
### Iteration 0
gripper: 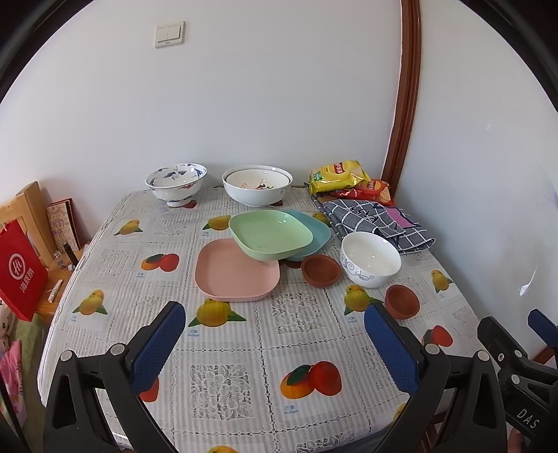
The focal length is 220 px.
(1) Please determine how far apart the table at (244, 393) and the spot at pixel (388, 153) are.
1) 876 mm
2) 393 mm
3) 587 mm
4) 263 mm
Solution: 1)

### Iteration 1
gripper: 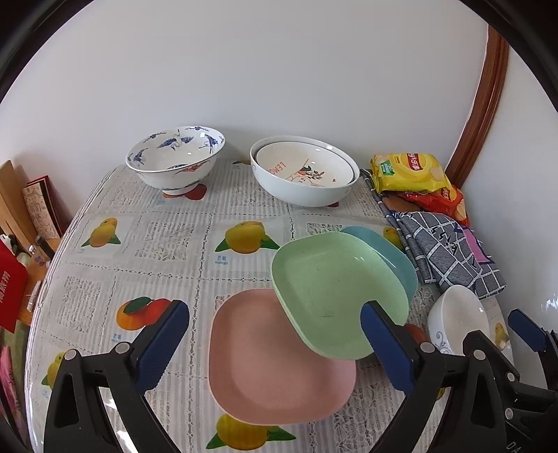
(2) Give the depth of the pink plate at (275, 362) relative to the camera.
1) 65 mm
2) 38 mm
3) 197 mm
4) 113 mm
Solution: 3)
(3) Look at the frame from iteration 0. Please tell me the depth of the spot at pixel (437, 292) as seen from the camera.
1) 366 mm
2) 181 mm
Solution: 1)

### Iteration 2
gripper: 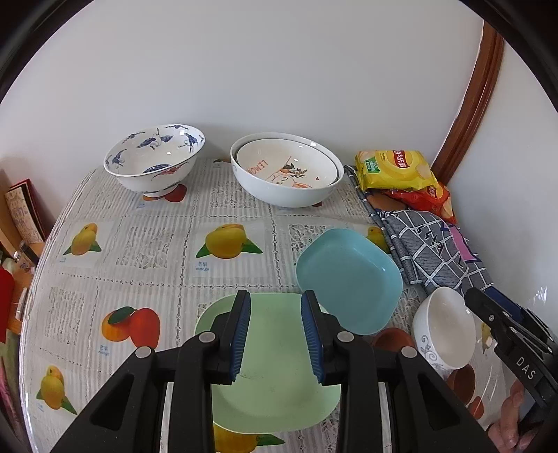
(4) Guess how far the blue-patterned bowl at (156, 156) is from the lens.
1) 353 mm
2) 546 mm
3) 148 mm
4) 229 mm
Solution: 1)
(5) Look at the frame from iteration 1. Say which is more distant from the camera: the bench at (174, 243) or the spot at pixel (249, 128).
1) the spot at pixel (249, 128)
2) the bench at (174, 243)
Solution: 1)

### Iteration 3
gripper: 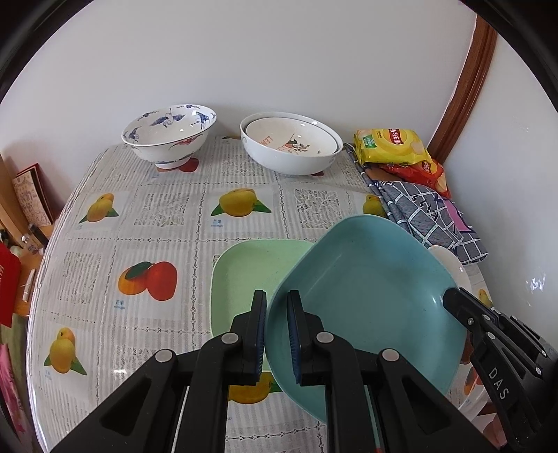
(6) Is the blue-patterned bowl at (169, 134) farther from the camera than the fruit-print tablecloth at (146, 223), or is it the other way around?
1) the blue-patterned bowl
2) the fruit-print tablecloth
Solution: 1)
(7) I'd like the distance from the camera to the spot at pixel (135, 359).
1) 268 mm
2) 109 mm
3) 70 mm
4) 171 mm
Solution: 4)
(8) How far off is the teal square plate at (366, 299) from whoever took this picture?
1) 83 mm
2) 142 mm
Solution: 2)
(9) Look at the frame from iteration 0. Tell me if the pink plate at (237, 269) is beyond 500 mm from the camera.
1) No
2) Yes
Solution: 1)

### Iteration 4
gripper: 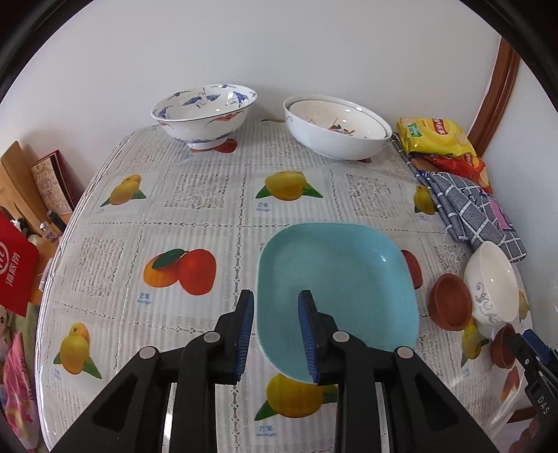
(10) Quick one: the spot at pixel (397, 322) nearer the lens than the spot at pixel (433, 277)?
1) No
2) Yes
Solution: 2)
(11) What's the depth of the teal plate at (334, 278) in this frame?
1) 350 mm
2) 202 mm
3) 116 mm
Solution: 2)
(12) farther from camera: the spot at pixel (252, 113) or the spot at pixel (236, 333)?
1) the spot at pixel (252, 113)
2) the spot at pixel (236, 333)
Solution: 1)

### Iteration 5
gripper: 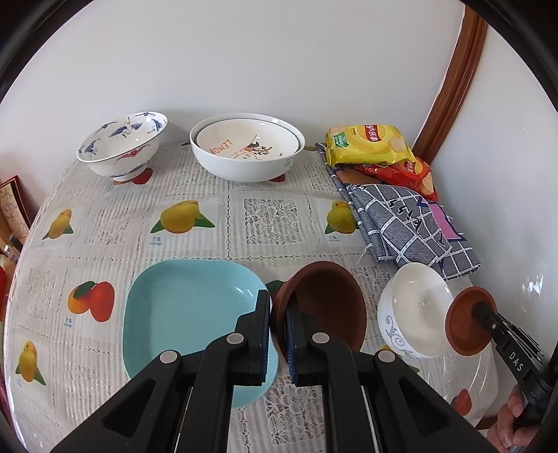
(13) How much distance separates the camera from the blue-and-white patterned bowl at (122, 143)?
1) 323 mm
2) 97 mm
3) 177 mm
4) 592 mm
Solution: 1)
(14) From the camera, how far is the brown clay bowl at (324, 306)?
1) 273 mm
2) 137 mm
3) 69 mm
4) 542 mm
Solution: 2)
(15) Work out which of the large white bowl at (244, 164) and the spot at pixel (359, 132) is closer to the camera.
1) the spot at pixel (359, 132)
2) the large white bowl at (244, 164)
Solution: 2)
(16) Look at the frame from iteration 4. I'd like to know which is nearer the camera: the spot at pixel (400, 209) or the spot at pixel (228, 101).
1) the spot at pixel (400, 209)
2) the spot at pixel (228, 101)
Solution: 1)
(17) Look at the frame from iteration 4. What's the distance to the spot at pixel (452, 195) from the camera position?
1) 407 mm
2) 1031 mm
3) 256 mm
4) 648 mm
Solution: 3)
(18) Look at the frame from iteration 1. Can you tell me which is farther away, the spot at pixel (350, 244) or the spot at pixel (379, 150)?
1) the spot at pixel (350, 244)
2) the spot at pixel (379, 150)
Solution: 2)
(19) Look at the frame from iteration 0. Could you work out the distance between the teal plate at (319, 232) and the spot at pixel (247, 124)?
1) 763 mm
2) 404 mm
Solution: 2)
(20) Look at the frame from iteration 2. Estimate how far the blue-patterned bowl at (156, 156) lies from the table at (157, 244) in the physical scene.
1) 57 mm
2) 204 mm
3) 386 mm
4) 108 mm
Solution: 2)
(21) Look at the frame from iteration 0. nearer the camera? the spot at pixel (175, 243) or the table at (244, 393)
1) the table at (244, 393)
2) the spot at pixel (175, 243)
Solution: 1)
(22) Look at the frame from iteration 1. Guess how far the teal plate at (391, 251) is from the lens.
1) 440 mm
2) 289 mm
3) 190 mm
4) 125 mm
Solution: 2)
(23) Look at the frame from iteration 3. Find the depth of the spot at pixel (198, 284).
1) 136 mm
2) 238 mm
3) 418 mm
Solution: 2)
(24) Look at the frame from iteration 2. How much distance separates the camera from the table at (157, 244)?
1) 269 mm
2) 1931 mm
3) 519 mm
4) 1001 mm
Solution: 1)
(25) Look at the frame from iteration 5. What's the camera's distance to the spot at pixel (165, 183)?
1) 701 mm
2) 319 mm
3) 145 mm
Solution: 2)
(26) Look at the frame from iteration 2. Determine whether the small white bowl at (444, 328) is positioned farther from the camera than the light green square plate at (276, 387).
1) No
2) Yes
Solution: 2)
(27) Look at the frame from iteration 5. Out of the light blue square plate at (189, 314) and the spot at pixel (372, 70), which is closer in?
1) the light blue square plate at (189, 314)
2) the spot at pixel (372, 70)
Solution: 1)
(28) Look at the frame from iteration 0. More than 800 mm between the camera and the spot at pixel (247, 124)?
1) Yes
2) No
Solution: 2)
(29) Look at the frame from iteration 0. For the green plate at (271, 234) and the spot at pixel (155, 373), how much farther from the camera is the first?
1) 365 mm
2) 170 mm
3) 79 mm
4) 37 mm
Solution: 1)
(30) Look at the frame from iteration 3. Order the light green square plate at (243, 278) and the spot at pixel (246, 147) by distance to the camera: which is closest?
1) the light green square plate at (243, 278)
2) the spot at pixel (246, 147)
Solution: 1)
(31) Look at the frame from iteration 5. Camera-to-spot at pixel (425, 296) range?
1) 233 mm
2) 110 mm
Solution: 1)
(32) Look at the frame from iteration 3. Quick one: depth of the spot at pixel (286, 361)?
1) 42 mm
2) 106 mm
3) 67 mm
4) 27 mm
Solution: 2)
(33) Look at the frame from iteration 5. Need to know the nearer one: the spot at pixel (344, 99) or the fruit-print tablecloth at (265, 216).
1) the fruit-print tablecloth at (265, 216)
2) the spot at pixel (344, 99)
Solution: 1)
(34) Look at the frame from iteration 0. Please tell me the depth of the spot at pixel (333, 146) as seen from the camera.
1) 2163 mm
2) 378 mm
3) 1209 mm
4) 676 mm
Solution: 4)
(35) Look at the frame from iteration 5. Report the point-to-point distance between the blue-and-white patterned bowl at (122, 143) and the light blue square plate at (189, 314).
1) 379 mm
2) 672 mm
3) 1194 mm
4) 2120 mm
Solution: 1)
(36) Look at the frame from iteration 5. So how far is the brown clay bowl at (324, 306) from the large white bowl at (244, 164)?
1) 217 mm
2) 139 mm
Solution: 1)
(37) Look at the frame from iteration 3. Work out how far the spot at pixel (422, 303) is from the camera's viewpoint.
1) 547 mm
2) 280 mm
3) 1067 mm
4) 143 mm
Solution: 4)
